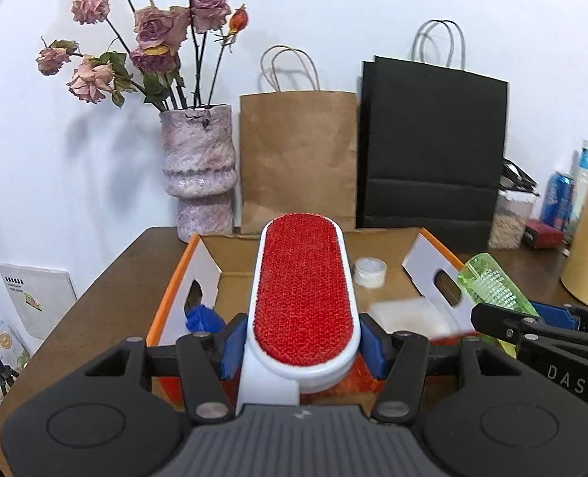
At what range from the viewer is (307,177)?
1.705 ft

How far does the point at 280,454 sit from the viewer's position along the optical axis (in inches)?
1.83

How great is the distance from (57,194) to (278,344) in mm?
811

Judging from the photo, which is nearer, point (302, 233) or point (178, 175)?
point (302, 233)

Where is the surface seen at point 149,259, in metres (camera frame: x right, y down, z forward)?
(-0.252, 0.035, 0.495)

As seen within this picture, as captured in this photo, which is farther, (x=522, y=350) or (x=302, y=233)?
(x=302, y=233)

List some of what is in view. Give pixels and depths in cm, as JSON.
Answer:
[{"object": "mottled pink-white vase", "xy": [200, 171], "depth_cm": 47.4}, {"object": "brown paper bag", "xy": [297, 162], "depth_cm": 51.6}, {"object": "open cardboard box", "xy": [239, 254], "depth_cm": 43.2}, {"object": "black paper bag", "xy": [430, 150], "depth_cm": 45.5}]

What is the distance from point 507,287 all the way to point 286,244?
144 mm

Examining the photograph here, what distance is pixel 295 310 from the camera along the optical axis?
0.458ft

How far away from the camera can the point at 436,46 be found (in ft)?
1.549

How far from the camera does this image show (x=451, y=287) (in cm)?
34.1

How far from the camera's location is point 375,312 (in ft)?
1.018

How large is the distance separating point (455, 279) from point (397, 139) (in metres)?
0.241

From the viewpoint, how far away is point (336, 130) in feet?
1.622

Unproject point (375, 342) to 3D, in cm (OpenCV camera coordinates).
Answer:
(3.2, 4.1, 11.3)

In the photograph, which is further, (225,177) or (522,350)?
(225,177)

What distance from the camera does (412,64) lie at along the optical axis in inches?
16.10

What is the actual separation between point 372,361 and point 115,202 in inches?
27.70
